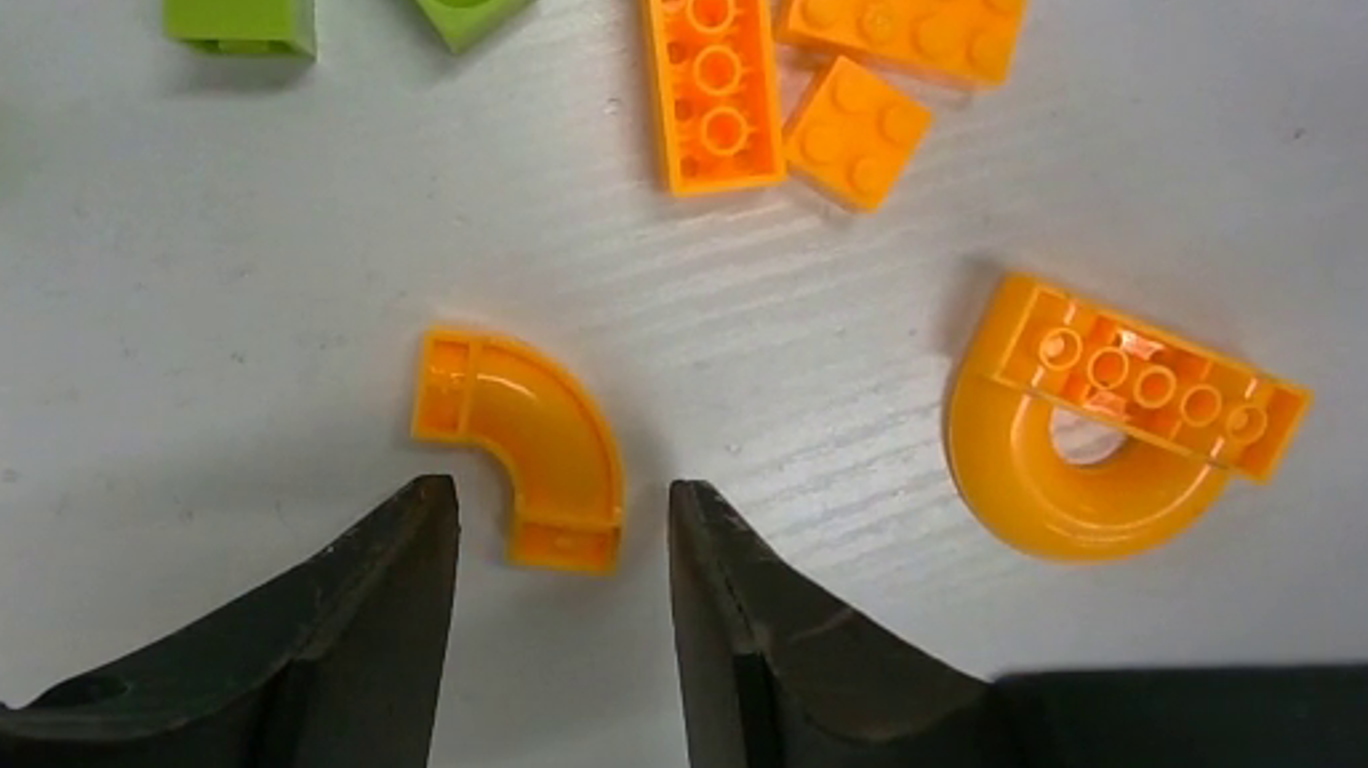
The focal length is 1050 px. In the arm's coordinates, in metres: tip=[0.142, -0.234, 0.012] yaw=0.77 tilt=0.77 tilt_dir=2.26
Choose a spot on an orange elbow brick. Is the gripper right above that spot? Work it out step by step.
Orange elbow brick: pixel (518, 430)
Spot straight below the gripper: (574, 495)
Error right in the image ≈ -0.008 m
Error up in the image ≈ 0.009 m
Image right, in the arm's axes = (cos(yaw), sin(yaw)) = (cos(0.77), sin(0.77)) = (0.718, 0.696)
Image up, in the arm's axes = (-sin(yaw), cos(yaw)) = (-0.696, 0.718)
Move = error right * image right + error up * image up = -0.008 * (0.718, 0.696) + 0.009 * (-0.696, 0.718) = (-0.012, 0.001) m
Target = tip + move = (0.142, -0.234) + (-0.012, 0.001) = (0.130, -0.233) m
Length of the move = sqrt((-0.012)^2 + 0.001^2) = 0.012 m
Lined up (within 0.02 m)? 0.012 < 0.02, so yes
